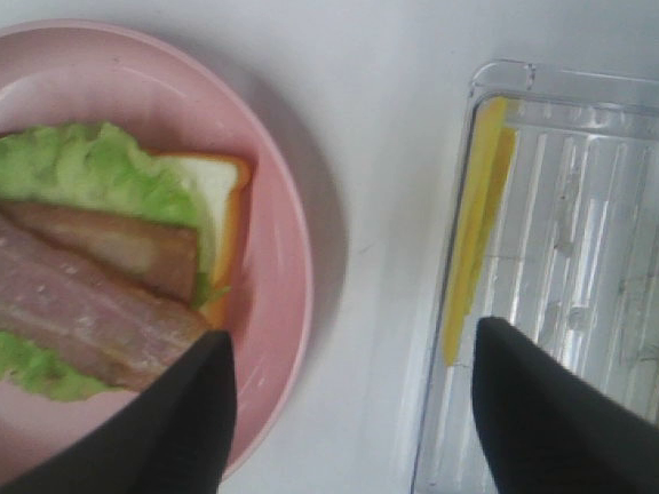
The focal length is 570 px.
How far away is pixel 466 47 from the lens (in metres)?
0.243

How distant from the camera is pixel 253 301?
0.861 ft

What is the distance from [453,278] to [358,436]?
0.088m

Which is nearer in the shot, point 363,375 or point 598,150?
point 598,150

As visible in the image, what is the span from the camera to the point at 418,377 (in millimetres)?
268

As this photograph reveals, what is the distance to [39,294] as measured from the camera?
0.236 metres

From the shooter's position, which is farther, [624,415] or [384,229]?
[384,229]

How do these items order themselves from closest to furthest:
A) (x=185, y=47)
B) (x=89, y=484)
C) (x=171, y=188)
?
(x=89, y=484), (x=171, y=188), (x=185, y=47)

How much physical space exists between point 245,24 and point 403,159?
3.63 inches

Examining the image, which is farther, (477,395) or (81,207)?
(81,207)

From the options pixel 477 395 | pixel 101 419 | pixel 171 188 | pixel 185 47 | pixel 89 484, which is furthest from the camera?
pixel 101 419

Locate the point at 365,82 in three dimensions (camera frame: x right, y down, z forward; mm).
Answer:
(16, -73, 250)

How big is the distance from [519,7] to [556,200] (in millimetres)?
85

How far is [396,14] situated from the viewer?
0.245 metres

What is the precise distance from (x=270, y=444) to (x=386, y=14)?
205 millimetres

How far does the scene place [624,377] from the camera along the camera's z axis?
260 millimetres

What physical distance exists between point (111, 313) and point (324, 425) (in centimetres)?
11.1

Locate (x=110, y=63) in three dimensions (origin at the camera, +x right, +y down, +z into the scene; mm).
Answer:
(-96, -81, 252)

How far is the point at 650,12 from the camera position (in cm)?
23.4

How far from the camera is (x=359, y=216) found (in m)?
0.259

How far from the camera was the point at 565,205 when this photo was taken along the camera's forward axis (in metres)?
0.252

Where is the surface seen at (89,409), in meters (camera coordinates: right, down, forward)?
(-0.113, 0.076, 0.279)

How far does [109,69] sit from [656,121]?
0.239 m
